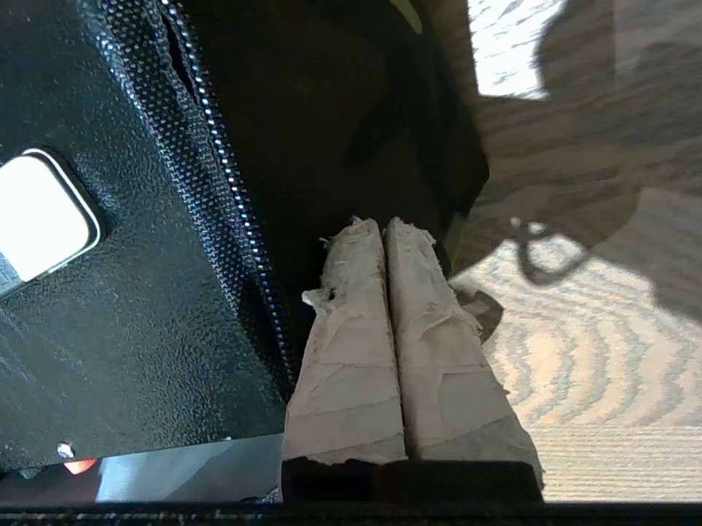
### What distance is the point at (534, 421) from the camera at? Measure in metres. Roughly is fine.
0.32 metres

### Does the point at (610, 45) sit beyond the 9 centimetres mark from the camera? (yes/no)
yes

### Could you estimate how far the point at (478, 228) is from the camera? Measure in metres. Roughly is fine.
0.26 metres

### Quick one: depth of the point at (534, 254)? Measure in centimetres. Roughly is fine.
26 centimetres

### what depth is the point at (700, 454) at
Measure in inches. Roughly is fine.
11 inches

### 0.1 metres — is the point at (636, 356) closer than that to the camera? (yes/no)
no

